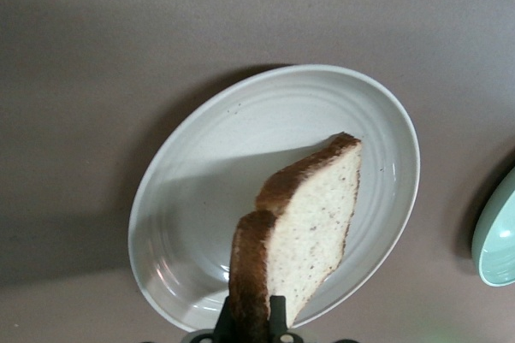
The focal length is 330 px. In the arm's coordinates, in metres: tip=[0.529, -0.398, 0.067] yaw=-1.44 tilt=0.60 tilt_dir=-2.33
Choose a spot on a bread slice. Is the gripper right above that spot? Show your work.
Bread slice: at (287, 244)
Spot straight below the gripper: (221, 243)
Gap right in the image: about 0.024 m
Gap up in the image: about 0.027 m
Image right, in the arm's axes = (cos(yaw), sin(yaw)) = (cos(-1.44), sin(-1.44)) = (0.130, -0.991)
Image up, in the arm's axes = (-sin(yaw), cos(yaw)) = (0.991, 0.130)
Move = gap right * image right + gap up * image up = 0.024 * (0.130, -0.991) + 0.027 * (0.991, 0.130) = (0.030, -0.020) m
Goal = tip + move = (0.529, -0.398) + (0.030, -0.020) = (0.559, -0.418) m
Length of the move = sqrt(0.030^2 + (-0.020)^2) = 0.036 m
Lined up (within 0.02 m)? 0.036 >= 0.02, so no
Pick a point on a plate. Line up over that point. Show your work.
Plate: at (270, 120)
Spot straight below the gripper: (221, 243)
Gap right in the image: about 0.039 m
Gap up in the image: about 0.073 m
Image right, in the arm's axes = (cos(yaw), sin(yaw)) = (cos(-1.44), sin(-1.44)) = (0.130, -0.991)
Image up, in the arm's axes = (-sin(yaw), cos(yaw)) = (0.991, 0.130)
Move = gap right * image right + gap up * image up = 0.039 * (0.130, -0.991) + 0.073 * (0.991, 0.130) = (0.077, -0.029) m
Goal = tip + move = (0.529, -0.398) + (0.077, -0.029) = (0.606, -0.427) m
Length of the move = sqrt(0.077^2 + (-0.029)^2) = 0.082 m
Lined up to begin with (within 0.02 m)? 0.082 >= 0.02, so no
